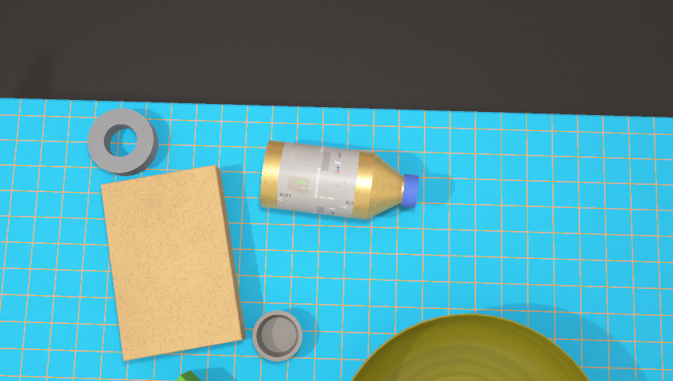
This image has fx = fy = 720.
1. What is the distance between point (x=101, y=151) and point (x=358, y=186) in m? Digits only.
0.251
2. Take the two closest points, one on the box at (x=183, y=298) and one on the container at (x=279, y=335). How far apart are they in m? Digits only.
0.008
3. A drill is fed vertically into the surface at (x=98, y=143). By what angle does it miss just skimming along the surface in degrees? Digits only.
90
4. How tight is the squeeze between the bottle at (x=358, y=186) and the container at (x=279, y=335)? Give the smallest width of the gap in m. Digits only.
0.093
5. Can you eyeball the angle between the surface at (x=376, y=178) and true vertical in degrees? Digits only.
57
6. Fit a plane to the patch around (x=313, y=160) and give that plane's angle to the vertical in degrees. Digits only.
67
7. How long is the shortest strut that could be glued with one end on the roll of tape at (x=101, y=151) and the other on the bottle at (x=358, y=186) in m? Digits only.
0.113
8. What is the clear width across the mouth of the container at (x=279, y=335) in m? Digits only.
0.038
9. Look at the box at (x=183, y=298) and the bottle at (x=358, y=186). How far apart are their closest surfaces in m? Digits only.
0.037
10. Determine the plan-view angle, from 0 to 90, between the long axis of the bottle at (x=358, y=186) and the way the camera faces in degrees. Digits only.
81
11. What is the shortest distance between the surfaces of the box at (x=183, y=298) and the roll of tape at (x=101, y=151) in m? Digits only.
0.010
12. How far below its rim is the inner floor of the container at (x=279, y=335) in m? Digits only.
0.017
